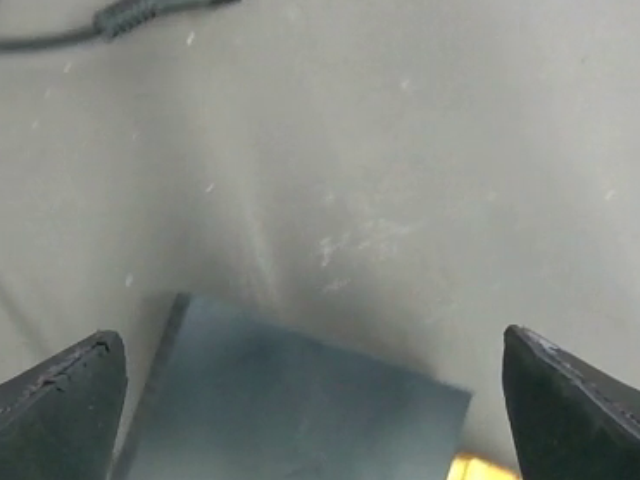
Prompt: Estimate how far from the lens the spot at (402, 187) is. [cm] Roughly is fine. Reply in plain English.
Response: It's roughly 24 cm from the lens.

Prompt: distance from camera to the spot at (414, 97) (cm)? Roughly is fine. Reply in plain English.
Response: I'd say 25 cm.

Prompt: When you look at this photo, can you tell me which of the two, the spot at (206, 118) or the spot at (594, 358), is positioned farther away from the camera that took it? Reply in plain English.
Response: The spot at (594, 358) is more distant.

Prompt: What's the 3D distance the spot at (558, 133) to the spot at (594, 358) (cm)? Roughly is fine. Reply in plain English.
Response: Approximately 9 cm.

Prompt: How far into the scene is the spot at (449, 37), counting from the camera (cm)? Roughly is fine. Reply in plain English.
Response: 25 cm from the camera.

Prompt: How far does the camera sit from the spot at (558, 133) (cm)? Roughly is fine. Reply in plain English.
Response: I'd estimate 27 cm.

